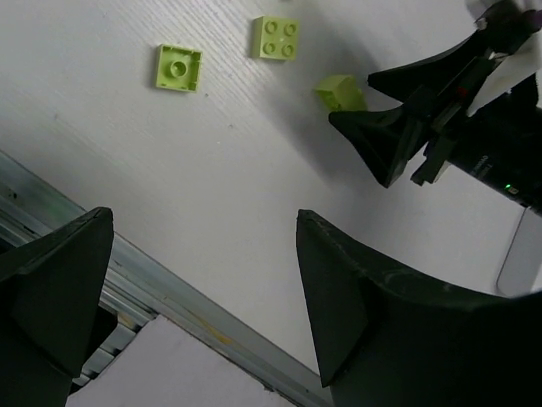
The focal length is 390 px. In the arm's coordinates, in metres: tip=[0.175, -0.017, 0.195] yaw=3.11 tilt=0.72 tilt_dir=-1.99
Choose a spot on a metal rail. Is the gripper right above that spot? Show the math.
Metal rail: pixel (24, 218)
Where the gripper would land: (141, 143)
Offset right in the picture: about -0.094 m
Offset up in the picture: about -0.056 m
Picture right, in the arm's axes = (cos(yaw), sin(yaw)) = (cos(3.11), sin(3.11)) = (-1.000, 0.032)
Picture up, in the arm's axes = (-sin(yaw), cos(yaw)) = (-0.032, -1.000)
Move = offset right * picture right + offset up * picture up = -0.094 * (-1.000, 0.032) + (-0.056) * (-0.032, -1.000) = (0.096, 0.053) m
Goal = tip + move = (0.175, -0.017) + (0.096, 0.053) = (0.271, 0.036) m
Length of the move = sqrt(0.096^2 + 0.053^2) = 0.110 m
Lined up (within 0.02 m)? 0.110 >= 0.02, so no
